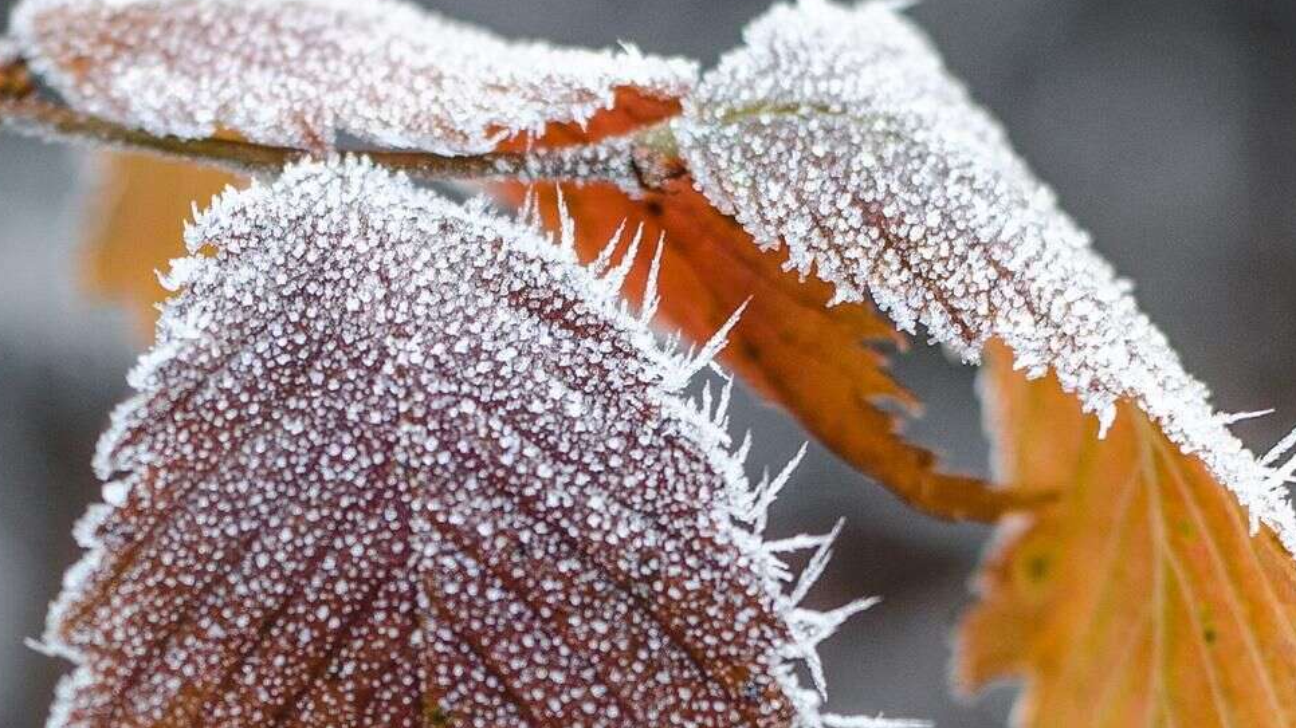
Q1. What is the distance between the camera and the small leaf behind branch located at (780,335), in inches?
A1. Around 4 in

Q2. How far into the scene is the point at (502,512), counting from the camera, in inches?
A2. Around 4 in

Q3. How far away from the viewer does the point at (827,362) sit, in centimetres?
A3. Around 11 cm

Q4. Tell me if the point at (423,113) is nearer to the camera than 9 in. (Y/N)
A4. Y

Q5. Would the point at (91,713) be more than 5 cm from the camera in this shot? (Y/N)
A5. Y

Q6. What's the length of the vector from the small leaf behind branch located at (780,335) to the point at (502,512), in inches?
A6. Around 1 in

